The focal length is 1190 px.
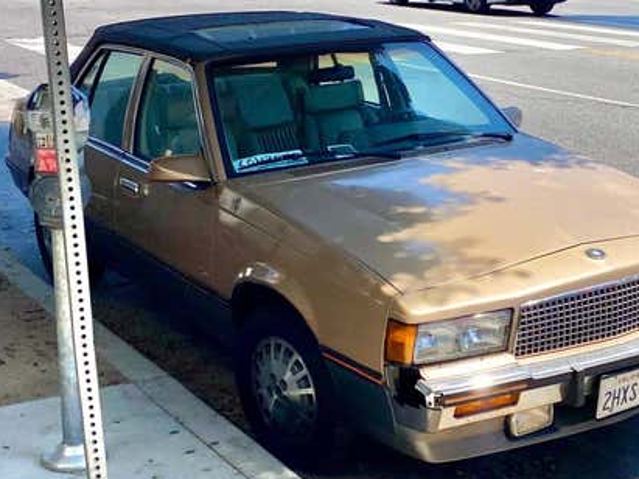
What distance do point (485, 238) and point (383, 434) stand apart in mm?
825

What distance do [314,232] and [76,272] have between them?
1.14 metres

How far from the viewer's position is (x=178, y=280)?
5.38m

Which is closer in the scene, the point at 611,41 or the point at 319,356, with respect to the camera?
the point at 319,356

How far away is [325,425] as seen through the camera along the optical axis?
4.48m

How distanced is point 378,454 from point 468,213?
42.2 inches

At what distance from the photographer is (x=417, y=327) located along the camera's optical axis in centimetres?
397

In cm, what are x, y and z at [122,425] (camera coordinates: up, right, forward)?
(-75, -79, 484)

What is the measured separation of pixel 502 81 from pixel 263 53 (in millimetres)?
9628

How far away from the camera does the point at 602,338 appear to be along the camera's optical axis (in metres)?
4.27

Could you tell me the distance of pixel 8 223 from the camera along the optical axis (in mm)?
8401

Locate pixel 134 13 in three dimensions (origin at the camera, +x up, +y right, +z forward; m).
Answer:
(4.20, -3.43, 22.34)

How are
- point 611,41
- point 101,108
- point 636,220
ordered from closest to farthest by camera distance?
1. point 636,220
2. point 101,108
3. point 611,41

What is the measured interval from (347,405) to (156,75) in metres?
2.17

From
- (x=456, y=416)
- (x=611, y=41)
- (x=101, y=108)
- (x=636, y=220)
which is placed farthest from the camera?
(x=611, y=41)

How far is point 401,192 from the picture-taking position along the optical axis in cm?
485

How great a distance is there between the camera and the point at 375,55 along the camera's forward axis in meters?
5.76

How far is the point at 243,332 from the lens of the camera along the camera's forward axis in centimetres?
483

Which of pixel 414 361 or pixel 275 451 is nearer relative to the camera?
pixel 414 361

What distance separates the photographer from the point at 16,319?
616cm

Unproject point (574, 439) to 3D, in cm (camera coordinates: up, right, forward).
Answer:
(-85, 108, 502)

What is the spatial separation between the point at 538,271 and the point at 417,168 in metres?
1.11
